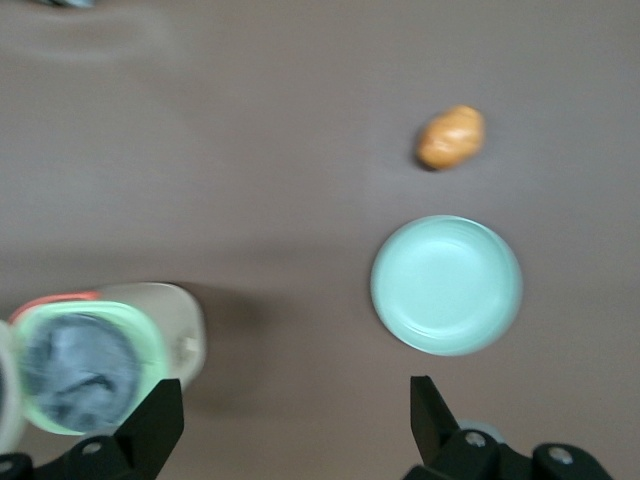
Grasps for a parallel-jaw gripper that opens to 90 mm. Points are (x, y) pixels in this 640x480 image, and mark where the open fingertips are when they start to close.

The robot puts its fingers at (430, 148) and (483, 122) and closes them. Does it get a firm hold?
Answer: No

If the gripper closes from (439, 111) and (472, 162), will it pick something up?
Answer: Yes

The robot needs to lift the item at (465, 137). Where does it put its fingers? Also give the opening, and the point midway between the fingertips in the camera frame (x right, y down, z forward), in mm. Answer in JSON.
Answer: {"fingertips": [[433, 113], [464, 168]], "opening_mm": 86, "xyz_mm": [171, -137, 527]}

